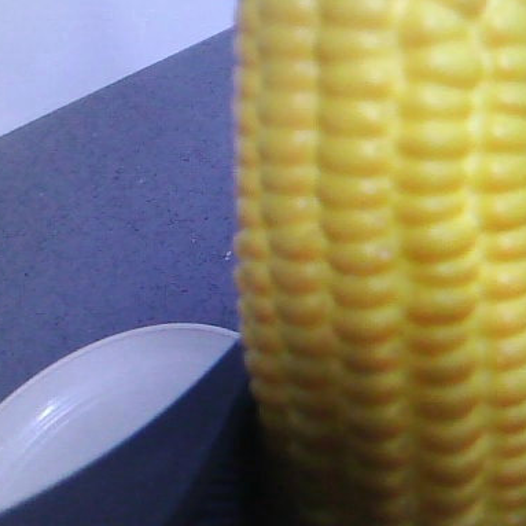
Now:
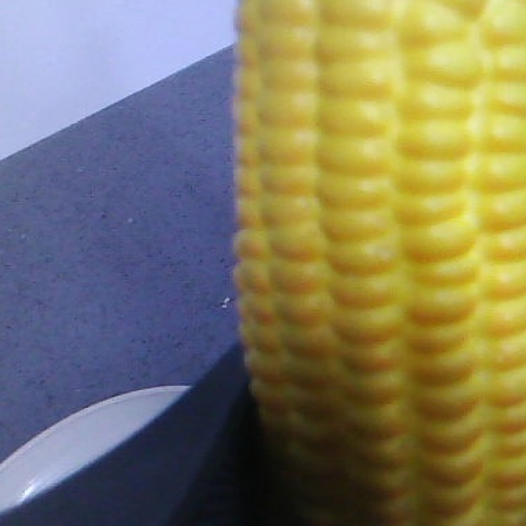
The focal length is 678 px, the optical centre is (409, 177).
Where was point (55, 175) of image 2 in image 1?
[72, 140]
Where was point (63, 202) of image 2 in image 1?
[79, 164]
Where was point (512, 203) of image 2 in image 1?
moved
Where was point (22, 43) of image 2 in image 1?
[43, 14]
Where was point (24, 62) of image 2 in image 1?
[44, 33]
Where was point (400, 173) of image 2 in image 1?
moved
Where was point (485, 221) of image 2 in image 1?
moved
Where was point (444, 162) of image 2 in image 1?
moved
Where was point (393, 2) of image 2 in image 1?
moved
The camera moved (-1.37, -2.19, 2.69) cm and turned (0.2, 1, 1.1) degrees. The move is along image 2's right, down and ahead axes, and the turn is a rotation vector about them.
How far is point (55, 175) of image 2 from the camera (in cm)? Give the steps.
Same point in image 1: (72, 140)
Lens distortion: small
With the camera's turn undone = (72, 140) rotated by (-0.2, -1, -1.1) degrees = (57, 149)
Parallax in y = 149 - 175 = -26 px
Pixels from centre = 149 - 177 = -28 px
Depth = (focal length * move down - pixels from centre * move ahead) / parallax = (678 * (-2.19) - (-28) * 2.69) / (-26) = (-1484.82 - (-75.32)) / (-26) = -1409.5 / (-26) = 54.2 cm
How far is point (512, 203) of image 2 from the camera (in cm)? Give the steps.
Same point in image 1: it moved, so can't triangulate
Depth by eye ~ 7.8 cm
